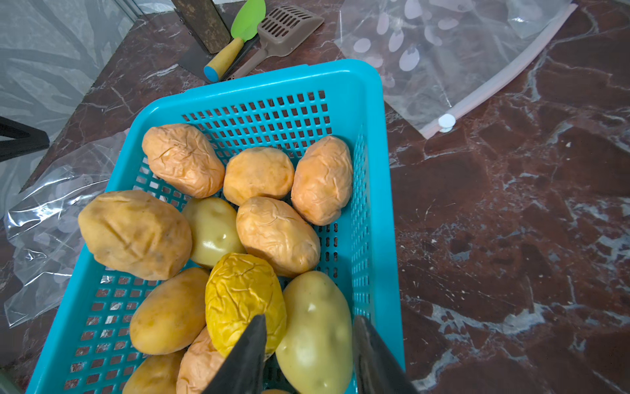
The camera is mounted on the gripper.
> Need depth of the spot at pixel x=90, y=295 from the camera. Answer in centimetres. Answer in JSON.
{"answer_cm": 19.1}
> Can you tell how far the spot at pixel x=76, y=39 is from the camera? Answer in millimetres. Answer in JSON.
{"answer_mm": 539}
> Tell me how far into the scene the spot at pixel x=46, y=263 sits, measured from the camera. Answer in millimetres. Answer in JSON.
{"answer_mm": 361}
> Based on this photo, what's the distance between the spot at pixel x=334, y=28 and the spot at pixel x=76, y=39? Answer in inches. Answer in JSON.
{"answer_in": 25.2}
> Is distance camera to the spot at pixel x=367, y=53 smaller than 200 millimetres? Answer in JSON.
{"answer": false}
